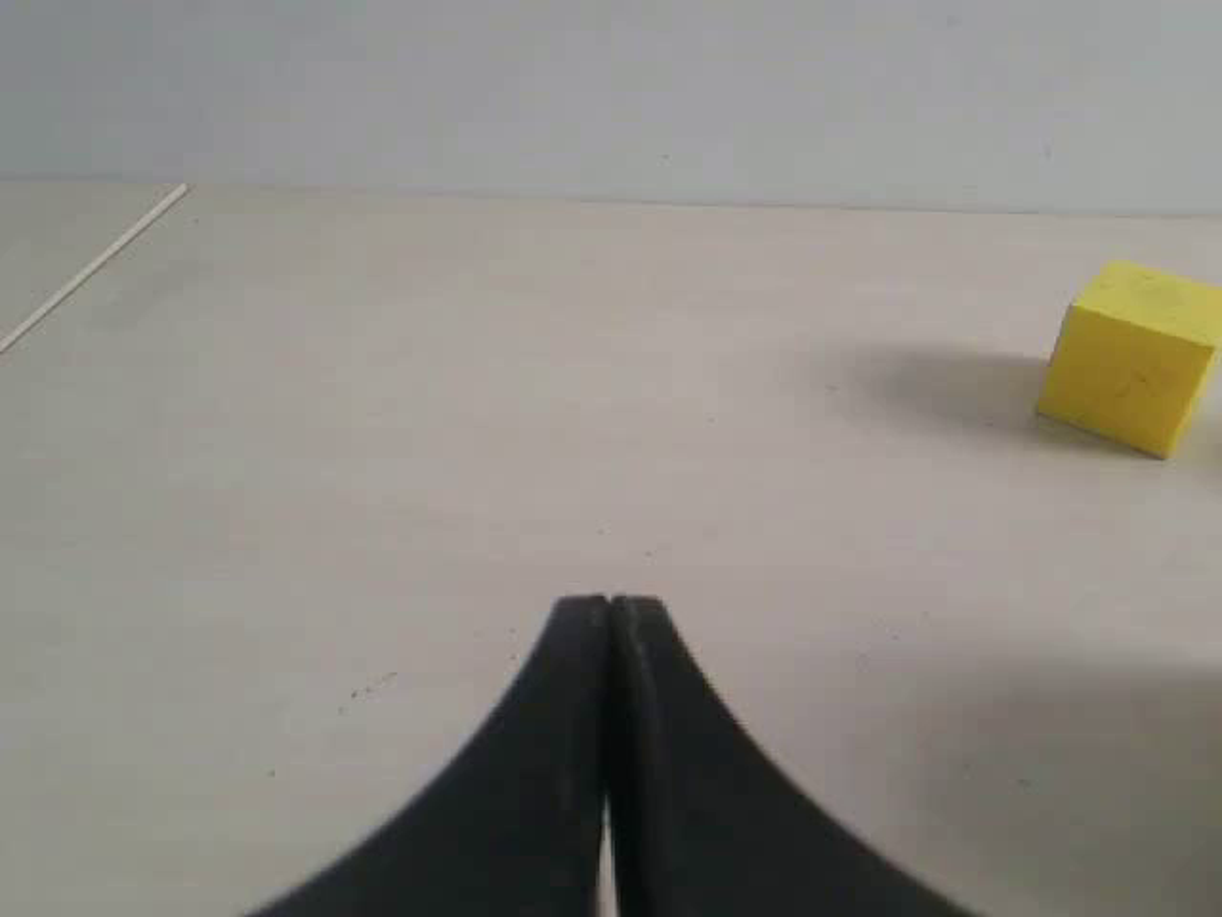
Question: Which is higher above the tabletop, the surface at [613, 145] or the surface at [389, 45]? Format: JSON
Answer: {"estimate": "surface at [389, 45]"}

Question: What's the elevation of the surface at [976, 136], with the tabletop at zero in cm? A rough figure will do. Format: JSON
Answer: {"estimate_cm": 5}

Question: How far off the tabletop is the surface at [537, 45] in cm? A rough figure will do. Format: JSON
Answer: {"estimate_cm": 10}

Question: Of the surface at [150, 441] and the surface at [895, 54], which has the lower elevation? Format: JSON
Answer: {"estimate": "surface at [150, 441]"}

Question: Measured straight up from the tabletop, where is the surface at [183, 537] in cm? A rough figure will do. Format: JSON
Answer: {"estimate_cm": 0}

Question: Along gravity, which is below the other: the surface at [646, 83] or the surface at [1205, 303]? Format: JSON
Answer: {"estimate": "surface at [1205, 303]"}

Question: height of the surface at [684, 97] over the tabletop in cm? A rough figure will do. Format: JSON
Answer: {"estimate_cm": 7}

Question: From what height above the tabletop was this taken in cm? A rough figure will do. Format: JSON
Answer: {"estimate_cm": 27}

